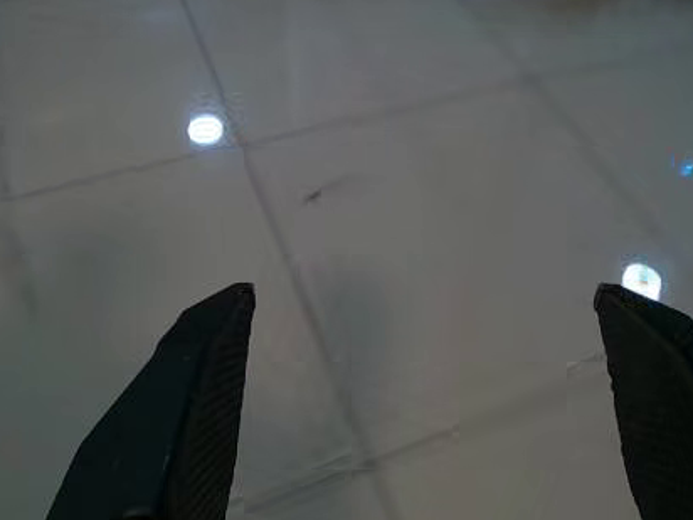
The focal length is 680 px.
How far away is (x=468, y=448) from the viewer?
0.883m

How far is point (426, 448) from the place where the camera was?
0.882m

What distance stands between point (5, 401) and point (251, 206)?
43.5 centimetres

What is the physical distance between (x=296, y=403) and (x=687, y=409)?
2.794ft

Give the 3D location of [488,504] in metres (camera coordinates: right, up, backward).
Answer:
(0.173, -0.296, -0.850)

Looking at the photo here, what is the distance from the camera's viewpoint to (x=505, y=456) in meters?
0.877

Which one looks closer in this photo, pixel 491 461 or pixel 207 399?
pixel 207 399

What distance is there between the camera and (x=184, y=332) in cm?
9.2

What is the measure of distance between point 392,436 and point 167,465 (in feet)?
2.783

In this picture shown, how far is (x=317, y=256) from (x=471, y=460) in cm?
36.2

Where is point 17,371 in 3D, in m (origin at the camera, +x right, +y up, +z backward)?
(-0.433, -0.146, -0.917)

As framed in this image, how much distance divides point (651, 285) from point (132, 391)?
104.4cm

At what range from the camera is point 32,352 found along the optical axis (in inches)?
36.70

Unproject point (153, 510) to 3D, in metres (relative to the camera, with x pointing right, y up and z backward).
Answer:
(-0.018, -0.024, -0.067)

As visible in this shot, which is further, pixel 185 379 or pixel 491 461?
pixel 491 461

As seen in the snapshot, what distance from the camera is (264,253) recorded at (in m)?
1.036

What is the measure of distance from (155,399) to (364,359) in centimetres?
87.4

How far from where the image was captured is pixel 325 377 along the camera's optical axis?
0.928m

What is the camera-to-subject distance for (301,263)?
1.026m

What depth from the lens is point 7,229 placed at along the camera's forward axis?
1.052 metres
